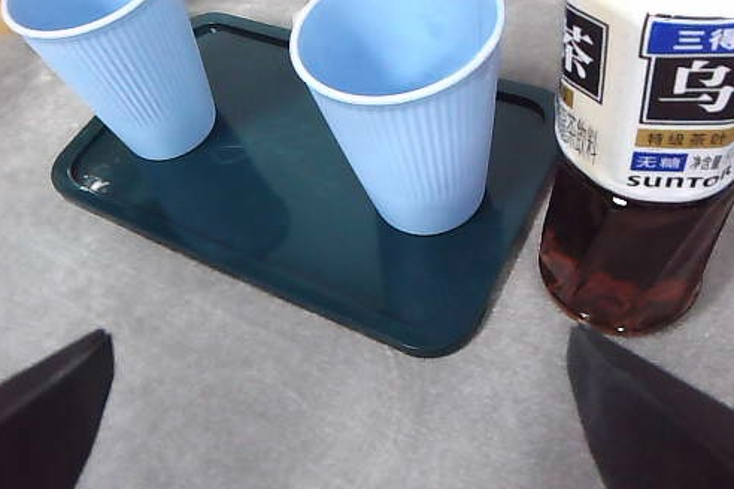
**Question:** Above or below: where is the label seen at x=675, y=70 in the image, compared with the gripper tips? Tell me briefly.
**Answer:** In the image, the label seen at x=675, y=70 is above the gripper tips.

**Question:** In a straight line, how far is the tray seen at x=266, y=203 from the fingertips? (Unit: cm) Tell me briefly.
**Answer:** Roughly 23.9 cm.

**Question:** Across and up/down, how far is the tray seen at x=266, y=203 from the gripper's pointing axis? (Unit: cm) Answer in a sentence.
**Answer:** Aligning the claw with the tray seen at x=266, y=203 in the gripper's frame takes 4.0 cm to the left and 6.5 cm down.

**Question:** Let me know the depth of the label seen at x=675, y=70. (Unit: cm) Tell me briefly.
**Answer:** Roughly 16.4 cm.

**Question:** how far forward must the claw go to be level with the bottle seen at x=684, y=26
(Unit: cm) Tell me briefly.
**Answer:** Around 5.3 cm to go.

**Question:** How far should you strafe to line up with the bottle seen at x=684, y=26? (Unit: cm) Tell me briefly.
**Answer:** From here, 7.8 cm to the right.

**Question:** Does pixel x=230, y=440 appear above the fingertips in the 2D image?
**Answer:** No.

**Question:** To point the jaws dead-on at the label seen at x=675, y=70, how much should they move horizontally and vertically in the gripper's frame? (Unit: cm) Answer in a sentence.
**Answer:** It's 8.0 cm to the right and 3.9 cm up.

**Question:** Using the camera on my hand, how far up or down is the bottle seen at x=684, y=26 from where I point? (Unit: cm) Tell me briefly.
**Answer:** A correction of 5.1 cm up.

